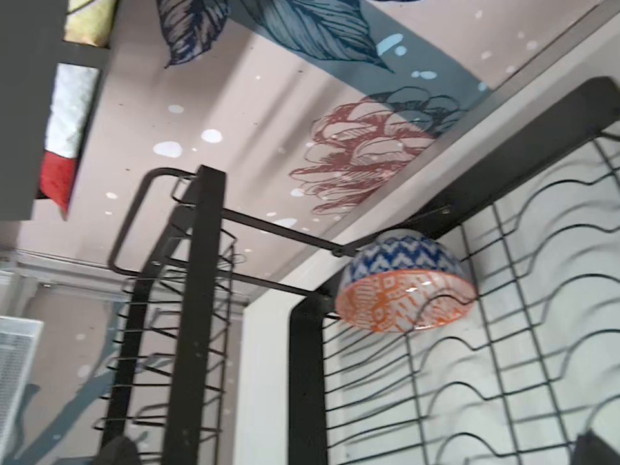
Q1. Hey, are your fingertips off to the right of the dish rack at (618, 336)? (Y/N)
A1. N.

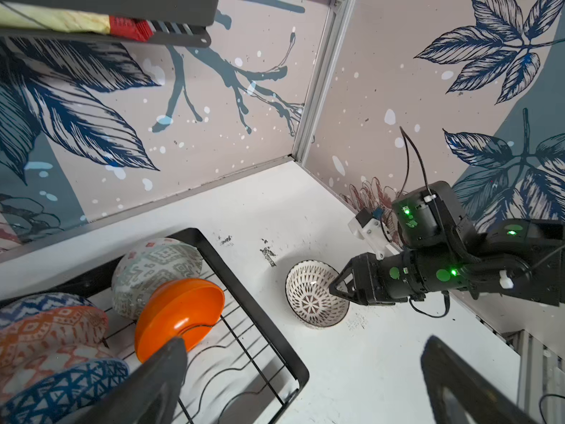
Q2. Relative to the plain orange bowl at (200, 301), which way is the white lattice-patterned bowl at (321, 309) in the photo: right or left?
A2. Right.

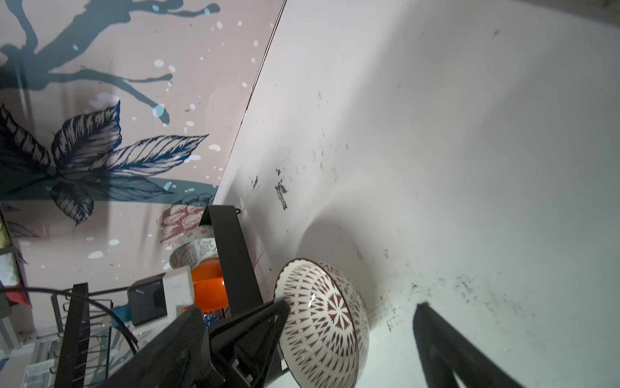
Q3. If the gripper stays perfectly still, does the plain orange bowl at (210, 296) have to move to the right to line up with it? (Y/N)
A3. Y.

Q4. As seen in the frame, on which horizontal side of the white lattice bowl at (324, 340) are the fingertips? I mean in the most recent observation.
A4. Left.

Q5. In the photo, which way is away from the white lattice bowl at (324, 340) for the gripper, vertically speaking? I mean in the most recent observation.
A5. Up.

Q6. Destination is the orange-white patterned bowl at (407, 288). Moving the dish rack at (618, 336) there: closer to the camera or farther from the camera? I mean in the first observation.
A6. Farther.

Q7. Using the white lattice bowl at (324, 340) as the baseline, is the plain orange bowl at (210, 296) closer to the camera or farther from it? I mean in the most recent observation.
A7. Farther.

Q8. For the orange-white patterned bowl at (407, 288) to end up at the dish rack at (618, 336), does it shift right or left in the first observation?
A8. Right.

